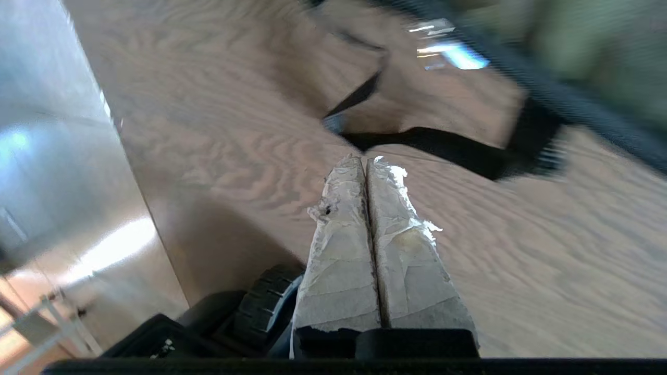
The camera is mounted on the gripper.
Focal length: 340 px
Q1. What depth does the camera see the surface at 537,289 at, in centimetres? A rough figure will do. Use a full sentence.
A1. The camera is separated from the surface at 537,289 by 34 cm.

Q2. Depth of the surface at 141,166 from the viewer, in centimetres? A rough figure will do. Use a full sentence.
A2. The estimated depth of the surface at 141,166 from the camera is 62 cm.

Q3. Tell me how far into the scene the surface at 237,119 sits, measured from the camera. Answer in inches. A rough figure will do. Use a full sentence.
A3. From the lens, the surface at 237,119 is about 17 in away.

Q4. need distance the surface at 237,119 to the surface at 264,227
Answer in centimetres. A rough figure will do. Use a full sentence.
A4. The distance from the surface at 237,119 to the surface at 264,227 is 17 cm.

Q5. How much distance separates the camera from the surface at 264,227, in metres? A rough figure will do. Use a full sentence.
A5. In camera coordinates, the surface at 264,227 has a depth of 0.52 m.

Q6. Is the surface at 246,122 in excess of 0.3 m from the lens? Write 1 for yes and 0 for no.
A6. 1

